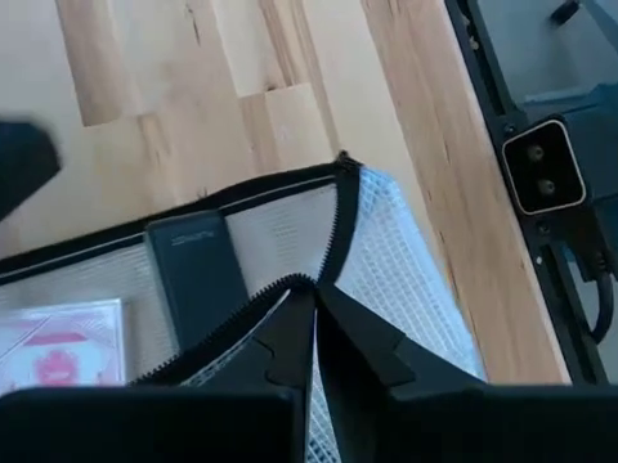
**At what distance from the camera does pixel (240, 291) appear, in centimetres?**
22.0

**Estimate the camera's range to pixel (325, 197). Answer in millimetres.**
238

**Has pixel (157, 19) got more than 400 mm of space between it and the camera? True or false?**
False

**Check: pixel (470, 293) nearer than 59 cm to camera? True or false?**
True

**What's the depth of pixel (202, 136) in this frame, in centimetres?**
23.3

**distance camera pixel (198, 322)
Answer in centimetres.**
21.2

